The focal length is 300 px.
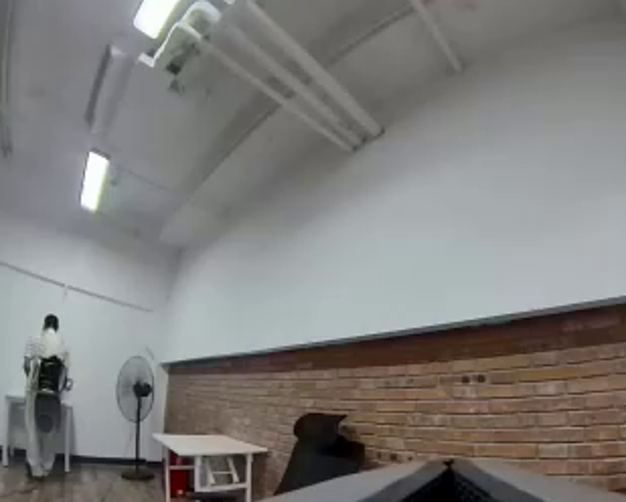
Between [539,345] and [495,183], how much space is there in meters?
0.743

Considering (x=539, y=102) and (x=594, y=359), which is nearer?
(x=594, y=359)

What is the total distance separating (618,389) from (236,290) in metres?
2.828

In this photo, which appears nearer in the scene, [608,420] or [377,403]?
[608,420]

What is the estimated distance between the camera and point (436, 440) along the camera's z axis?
1.054 metres

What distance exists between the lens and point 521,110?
4.018ft

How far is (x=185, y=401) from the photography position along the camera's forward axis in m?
3.563

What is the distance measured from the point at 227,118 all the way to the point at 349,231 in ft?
5.389

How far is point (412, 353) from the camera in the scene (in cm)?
133.5

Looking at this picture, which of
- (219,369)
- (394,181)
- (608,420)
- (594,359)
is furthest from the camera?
(219,369)

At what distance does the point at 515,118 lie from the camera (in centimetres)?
123.4

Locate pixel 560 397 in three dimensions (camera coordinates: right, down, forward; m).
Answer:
(0.820, 0.510, 0.732)

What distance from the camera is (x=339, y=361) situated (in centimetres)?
171.1

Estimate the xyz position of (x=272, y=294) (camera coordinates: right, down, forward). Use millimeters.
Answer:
(-296, 307, 2316)

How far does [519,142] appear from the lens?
1.160 metres

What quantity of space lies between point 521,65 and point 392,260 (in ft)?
4.386

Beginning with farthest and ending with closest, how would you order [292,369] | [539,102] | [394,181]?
[292,369] → [394,181] → [539,102]

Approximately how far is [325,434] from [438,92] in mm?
2096

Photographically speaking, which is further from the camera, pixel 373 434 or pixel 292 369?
pixel 292 369

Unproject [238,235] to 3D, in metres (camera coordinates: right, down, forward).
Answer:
(-0.763, -0.159, 3.361)

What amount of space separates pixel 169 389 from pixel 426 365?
13.747 ft

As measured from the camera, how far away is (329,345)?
1825mm

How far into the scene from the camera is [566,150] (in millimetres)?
958
